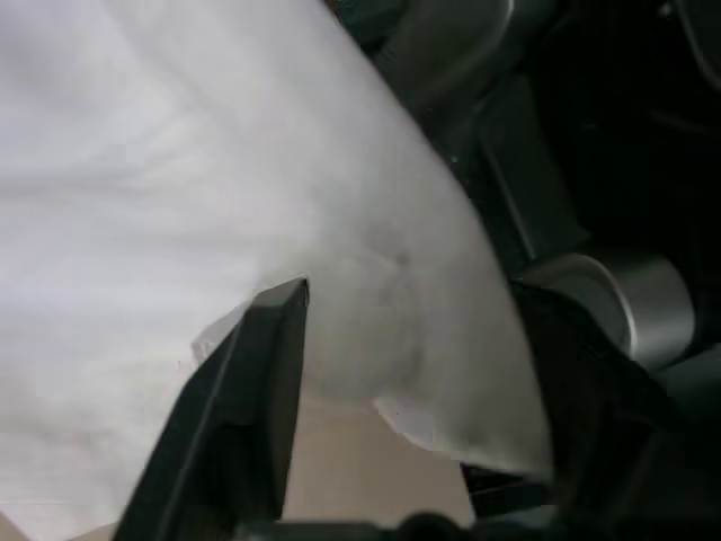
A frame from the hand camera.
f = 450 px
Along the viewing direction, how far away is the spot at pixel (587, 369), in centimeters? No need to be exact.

7cm

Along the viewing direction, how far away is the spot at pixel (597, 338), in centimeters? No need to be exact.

7cm

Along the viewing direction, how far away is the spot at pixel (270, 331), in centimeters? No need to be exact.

7cm

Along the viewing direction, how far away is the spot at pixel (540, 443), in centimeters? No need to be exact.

7cm

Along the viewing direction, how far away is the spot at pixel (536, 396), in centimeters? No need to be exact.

7cm

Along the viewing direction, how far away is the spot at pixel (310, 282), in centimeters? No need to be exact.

10cm

